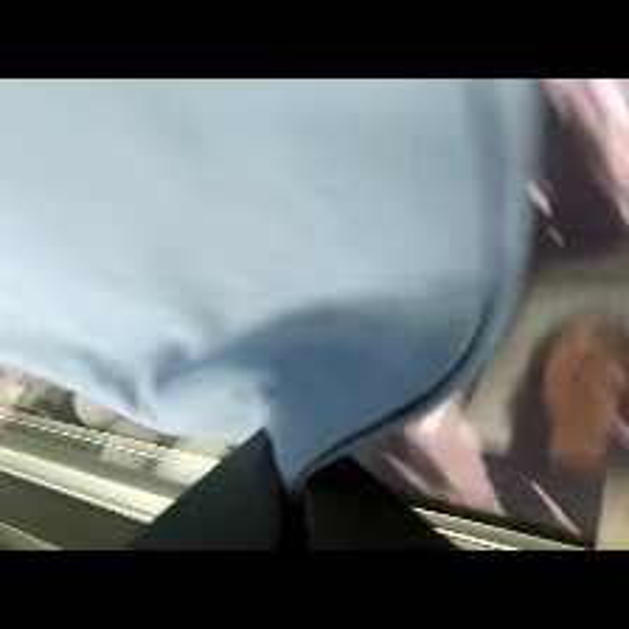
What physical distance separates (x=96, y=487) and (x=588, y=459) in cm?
30.9

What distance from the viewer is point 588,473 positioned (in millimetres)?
185

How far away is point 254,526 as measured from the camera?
0.351 feet

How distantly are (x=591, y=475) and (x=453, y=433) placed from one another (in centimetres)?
4.0

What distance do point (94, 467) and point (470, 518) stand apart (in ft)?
0.766

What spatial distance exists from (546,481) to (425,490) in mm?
49

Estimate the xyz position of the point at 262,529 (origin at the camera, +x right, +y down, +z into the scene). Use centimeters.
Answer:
(-0.2, 3.2, 11.5)

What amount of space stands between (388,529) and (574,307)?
2.93 inches

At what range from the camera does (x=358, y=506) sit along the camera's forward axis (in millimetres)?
113

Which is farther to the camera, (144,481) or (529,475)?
(144,481)

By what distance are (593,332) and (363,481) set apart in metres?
0.067

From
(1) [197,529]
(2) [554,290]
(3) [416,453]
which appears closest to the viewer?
(1) [197,529]

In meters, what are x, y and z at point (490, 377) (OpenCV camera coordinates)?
(0.060, 0.008, 0.177)

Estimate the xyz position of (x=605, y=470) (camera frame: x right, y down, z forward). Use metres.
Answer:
(0.093, 0.034, 0.181)

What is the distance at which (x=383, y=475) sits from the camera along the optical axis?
24.3 centimetres

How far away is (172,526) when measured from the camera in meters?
0.104

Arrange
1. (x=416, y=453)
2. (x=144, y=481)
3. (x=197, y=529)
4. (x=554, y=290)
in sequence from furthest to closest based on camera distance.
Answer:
(x=144, y=481) > (x=416, y=453) > (x=554, y=290) > (x=197, y=529)

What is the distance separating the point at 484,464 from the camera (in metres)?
0.207

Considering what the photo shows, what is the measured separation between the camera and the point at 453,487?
0.738ft

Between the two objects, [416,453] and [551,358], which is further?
[416,453]

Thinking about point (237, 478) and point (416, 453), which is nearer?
point (237, 478)

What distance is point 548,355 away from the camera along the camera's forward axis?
0.160 meters

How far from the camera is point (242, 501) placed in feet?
0.374
